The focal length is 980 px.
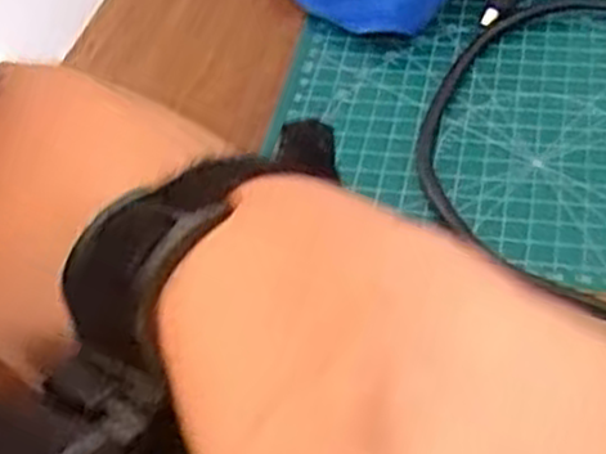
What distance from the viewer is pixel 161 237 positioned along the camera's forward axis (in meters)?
0.22

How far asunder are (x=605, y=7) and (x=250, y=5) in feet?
0.57

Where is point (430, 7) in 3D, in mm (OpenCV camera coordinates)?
(58, -100, 434)

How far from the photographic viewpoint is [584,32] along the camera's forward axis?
1.403 feet

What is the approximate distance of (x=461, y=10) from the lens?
442mm

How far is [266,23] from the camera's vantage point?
0.47 meters

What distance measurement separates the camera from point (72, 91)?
11.71 inches

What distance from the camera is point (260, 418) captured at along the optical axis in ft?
0.58

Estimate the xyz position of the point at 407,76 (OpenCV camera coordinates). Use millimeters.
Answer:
(48, -68, 435)

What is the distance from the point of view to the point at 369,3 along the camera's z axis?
446 millimetres

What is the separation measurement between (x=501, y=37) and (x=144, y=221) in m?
0.26

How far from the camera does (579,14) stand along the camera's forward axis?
1.418 ft

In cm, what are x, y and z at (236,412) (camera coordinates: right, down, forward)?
(-1.1, 3.3, 18.4)

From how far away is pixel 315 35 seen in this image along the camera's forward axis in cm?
46.0
